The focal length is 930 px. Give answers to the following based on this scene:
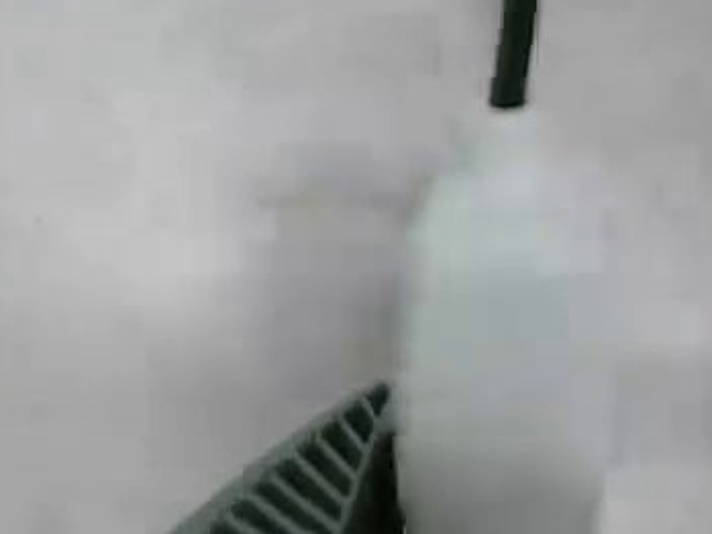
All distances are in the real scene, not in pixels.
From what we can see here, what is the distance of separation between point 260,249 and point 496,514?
0.140ft

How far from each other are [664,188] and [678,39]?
0.02 meters

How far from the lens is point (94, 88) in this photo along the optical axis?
0.337 ft

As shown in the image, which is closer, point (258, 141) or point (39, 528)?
point (258, 141)

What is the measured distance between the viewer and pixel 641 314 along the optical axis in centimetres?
11.9

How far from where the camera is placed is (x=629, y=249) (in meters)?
0.11

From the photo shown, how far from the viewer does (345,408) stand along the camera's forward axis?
12.1 cm

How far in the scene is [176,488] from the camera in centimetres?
13.4

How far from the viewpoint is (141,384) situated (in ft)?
0.41

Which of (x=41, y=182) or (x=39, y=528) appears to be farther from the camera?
(x=39, y=528)

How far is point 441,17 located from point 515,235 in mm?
25

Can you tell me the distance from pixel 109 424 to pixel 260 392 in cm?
2.1

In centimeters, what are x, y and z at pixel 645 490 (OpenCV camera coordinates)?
(4.2, 3.3, 13.4)

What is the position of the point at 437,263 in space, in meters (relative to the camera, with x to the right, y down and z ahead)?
(0.009, 0.000, 0.102)

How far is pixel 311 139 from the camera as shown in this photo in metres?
0.11

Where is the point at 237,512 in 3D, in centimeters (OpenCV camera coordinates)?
(-1.2, 2.5, 9.9)

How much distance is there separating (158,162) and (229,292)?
1.9cm

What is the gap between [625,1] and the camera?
0.318 ft

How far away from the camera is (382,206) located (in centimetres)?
11.2

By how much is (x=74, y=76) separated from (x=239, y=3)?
0.02 metres
